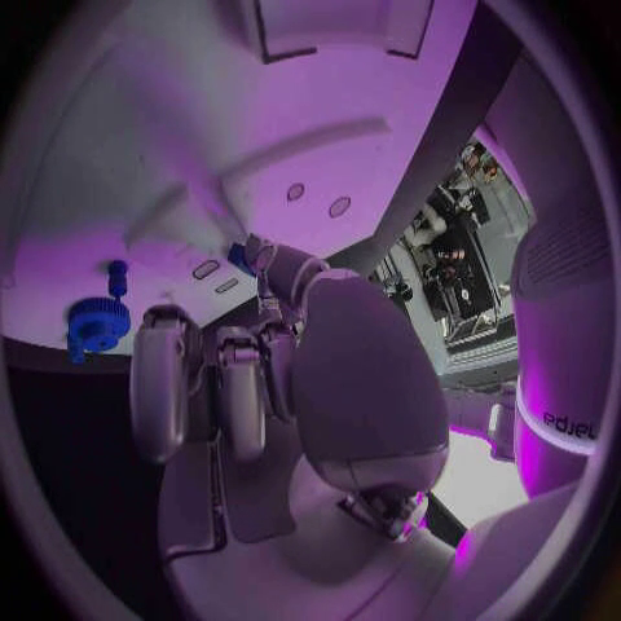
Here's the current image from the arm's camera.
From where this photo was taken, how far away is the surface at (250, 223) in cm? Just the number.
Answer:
11.1
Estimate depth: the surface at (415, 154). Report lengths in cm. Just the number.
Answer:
12.6
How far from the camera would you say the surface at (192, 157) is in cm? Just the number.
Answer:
6.1
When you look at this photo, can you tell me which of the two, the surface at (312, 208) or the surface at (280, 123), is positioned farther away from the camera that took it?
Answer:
surface at (312, 208)
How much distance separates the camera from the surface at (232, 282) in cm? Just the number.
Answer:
16.6
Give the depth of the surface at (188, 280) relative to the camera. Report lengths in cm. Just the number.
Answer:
12.4
